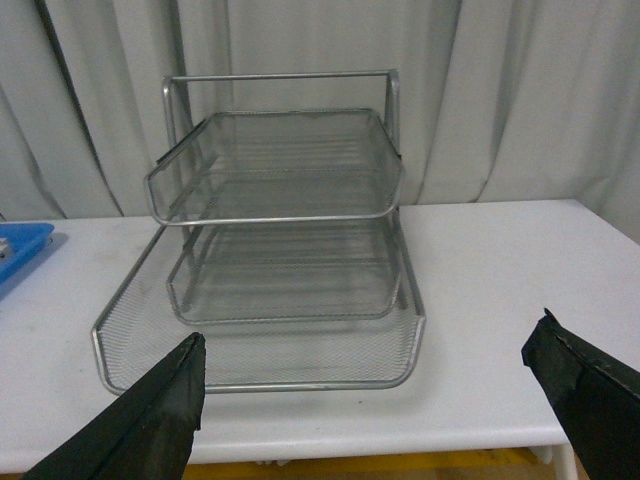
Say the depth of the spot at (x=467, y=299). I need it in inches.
around 21.0 in
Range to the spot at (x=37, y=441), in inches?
around 14.7 in
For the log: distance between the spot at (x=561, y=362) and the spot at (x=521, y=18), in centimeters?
around 65.5 cm
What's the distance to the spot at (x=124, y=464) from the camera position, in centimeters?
around 6.7 cm
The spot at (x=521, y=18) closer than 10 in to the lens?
no
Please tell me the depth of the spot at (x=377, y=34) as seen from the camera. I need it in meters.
around 0.594 m
